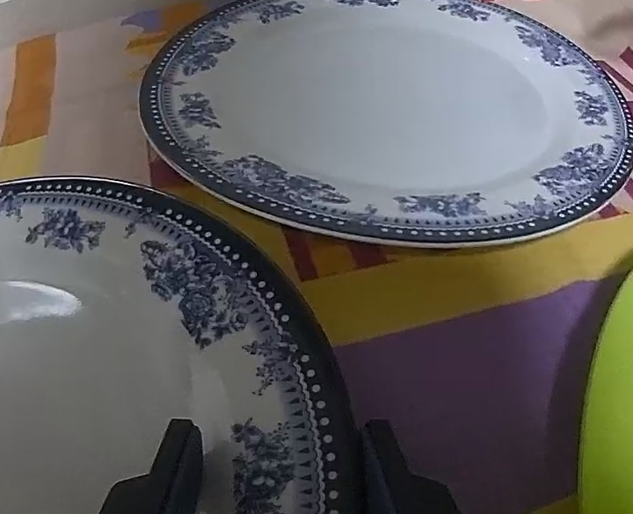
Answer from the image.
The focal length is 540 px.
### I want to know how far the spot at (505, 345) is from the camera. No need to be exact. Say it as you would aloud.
one hundred forty-eight millimetres

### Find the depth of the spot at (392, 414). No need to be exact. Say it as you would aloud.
one hundred thirty-four millimetres

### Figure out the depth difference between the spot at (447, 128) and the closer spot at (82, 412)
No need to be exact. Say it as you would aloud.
eighty-four millimetres

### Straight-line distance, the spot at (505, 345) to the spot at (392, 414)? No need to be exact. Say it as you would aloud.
forty millimetres

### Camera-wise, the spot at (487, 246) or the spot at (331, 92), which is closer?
the spot at (487, 246)

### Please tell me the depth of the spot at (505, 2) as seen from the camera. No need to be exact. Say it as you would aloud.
three hundred thirteen millimetres

